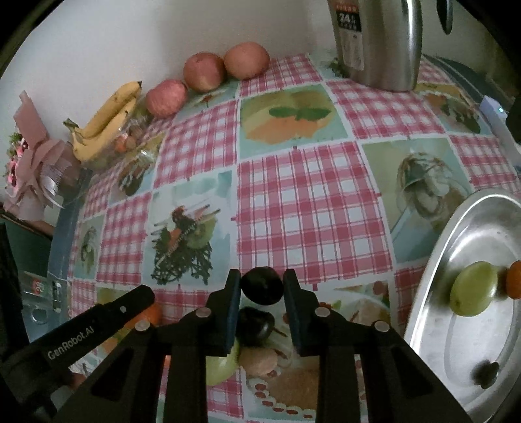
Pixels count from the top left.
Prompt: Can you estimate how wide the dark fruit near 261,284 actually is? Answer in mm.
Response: 24

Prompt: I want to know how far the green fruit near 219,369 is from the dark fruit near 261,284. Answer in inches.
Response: 2.7

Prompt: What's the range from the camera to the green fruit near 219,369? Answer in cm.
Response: 10.8

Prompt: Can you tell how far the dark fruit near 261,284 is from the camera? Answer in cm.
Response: 11.7

